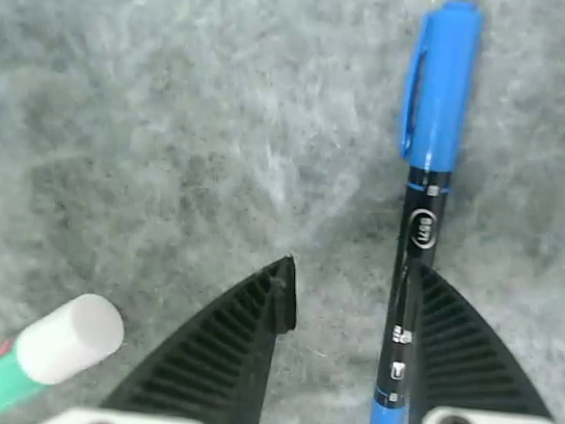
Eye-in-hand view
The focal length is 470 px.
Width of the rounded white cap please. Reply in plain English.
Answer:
2.0 cm or so.
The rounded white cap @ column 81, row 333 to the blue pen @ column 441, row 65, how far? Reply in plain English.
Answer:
Roughly 12.6 cm.
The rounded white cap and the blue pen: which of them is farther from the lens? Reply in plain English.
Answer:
The farther one is the rounded white cap.
